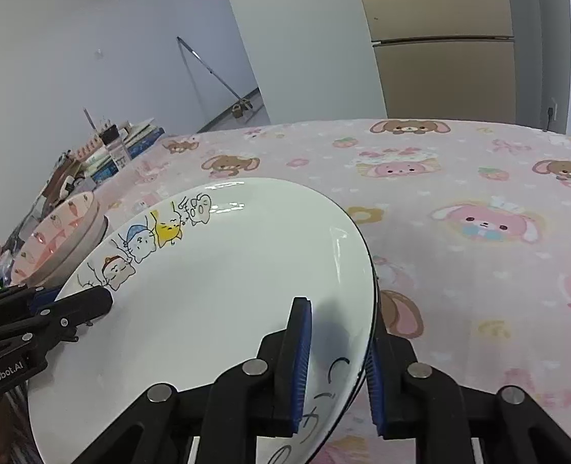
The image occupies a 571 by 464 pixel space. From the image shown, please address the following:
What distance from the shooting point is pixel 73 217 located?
294mm

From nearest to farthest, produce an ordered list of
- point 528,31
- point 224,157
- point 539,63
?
point 224,157 → point 528,31 → point 539,63

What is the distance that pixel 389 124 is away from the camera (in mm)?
371

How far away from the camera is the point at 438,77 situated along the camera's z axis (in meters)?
0.930

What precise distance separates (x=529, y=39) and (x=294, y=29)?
1.293 m

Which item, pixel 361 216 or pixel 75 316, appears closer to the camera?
pixel 75 316

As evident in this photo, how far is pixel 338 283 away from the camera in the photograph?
0.434ft

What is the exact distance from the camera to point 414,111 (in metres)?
1.080

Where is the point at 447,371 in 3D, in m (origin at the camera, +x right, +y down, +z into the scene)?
(0.083, 0.075, 0.138)

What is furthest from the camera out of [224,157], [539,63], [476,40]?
[539,63]

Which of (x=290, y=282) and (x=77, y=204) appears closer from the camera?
(x=290, y=282)

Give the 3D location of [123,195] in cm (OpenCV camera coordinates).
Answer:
(-28.3, -6.1, 48.9)

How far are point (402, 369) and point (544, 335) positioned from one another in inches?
4.96

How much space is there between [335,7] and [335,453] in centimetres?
179.8

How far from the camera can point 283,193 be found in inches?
7.26

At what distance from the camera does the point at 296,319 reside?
3.98 inches

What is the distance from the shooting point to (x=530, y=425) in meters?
0.043

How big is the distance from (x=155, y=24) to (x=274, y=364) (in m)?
3.265

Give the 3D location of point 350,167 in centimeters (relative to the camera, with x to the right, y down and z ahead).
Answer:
(6.8, -6.9, 32.1)

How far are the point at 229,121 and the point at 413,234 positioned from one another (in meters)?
3.268

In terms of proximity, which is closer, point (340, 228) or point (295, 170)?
point (340, 228)

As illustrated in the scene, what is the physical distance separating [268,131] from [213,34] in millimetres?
3290

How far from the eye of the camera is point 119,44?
209.3cm
